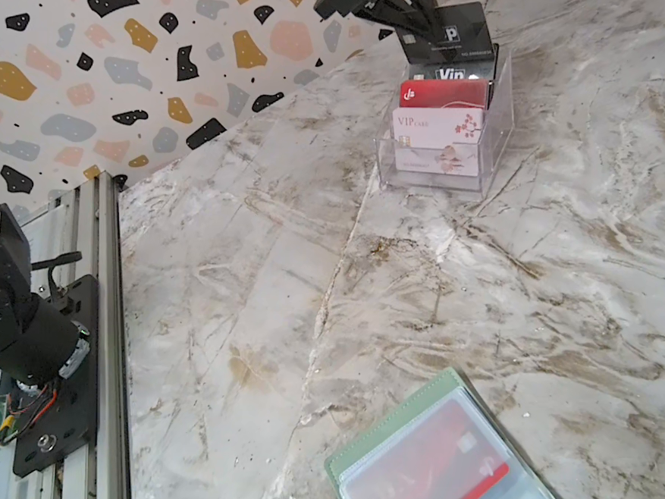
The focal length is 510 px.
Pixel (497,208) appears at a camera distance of 0.419 metres.
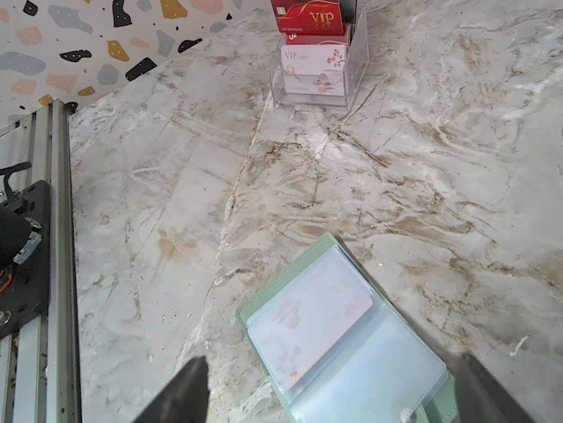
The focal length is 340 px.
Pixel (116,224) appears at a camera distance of 0.428 metres.
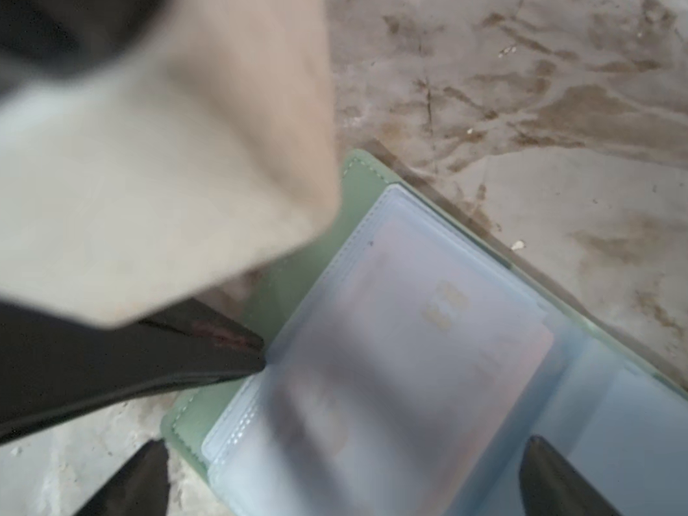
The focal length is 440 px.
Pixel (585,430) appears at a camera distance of 0.116 metres.
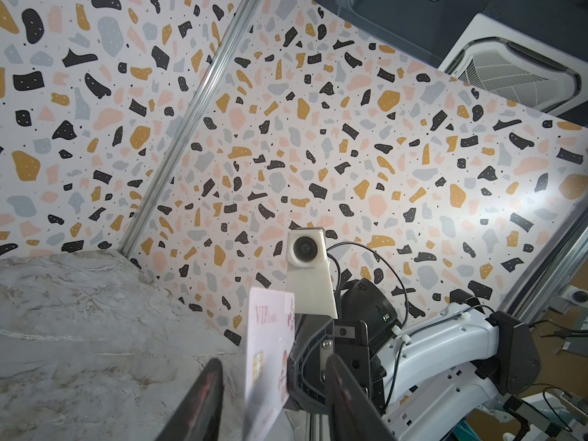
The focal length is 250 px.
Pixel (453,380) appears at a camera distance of 0.385 metres.
